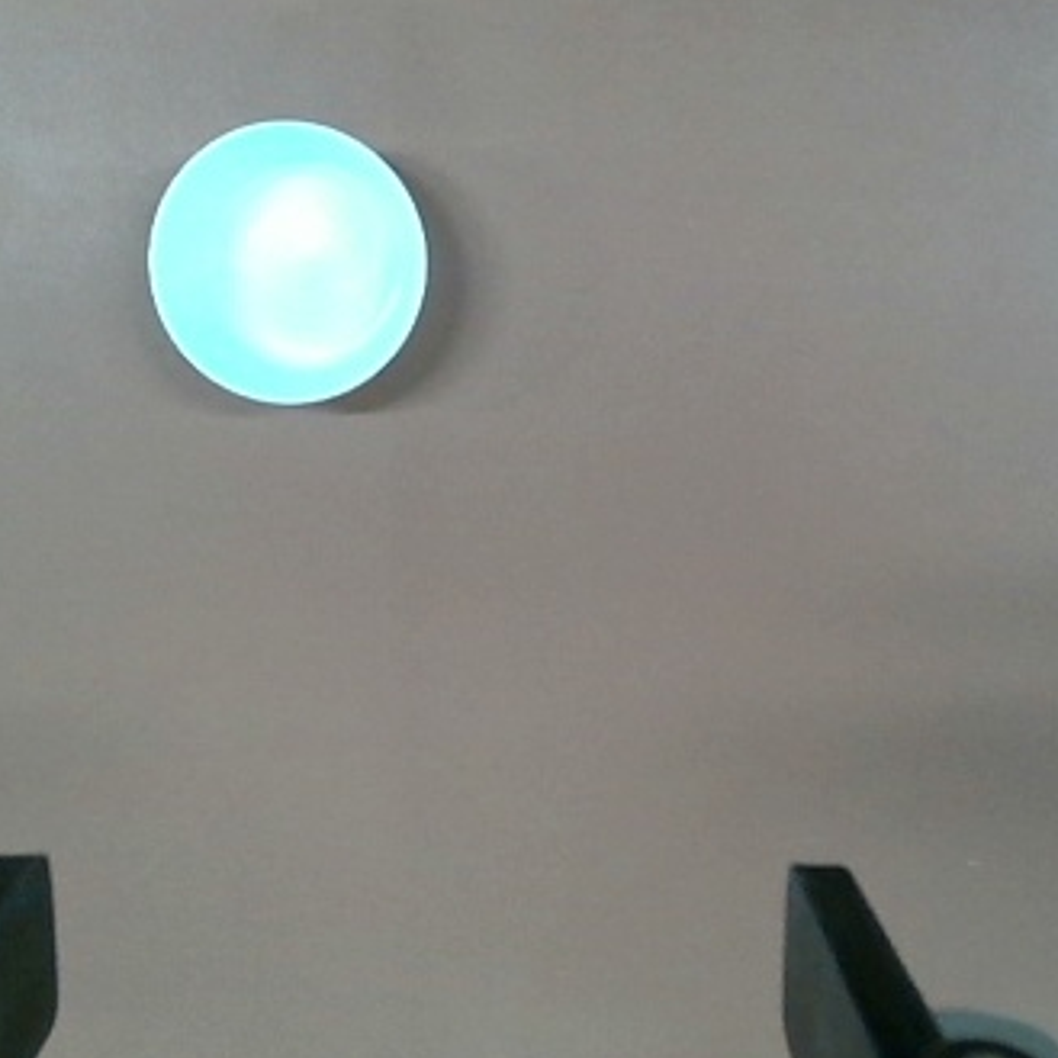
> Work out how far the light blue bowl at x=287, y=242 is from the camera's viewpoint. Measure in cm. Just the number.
56
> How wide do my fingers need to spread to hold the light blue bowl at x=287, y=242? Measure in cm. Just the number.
12
